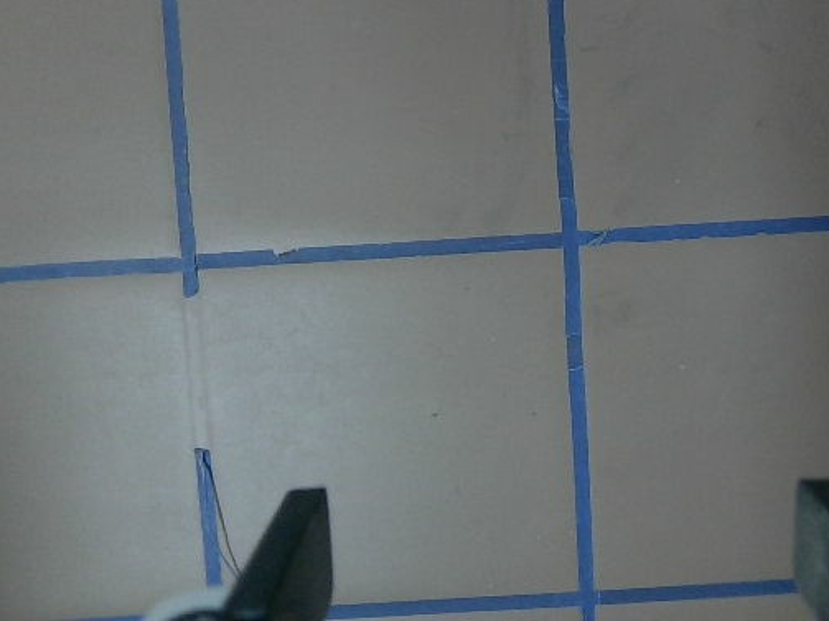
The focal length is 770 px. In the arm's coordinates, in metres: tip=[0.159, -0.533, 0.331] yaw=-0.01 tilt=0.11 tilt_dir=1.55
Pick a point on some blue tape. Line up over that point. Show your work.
Blue tape: pixel (206, 498)
Going straight down, the gripper lands at: (522, 316)
Offset right in the image ≈ -0.212 m
Offset up in the image ≈ -0.115 m
Image right, in the arm's axes = (cos(yaw), sin(yaw)) = (cos(-0.01), sin(-0.01)) = (1.000, -0.010)
Image up, in the arm's axes = (-sin(yaw), cos(yaw)) = (0.010, 1.000)
Move = offset right × image right + offset up × image up = -0.212 × (1.000, -0.010) + (-0.115) × (0.010, 1.000) = (-0.213, -0.113) m
New position = tip + move = (0.159, -0.533) + (-0.213, -0.113) = (-0.054, -0.646) m
Distance to move = √((-0.213)² + (-0.113)²) = 0.241 m
Lined up before moving (within 0.02 m)? 0.241 ≥ 0.02, so no
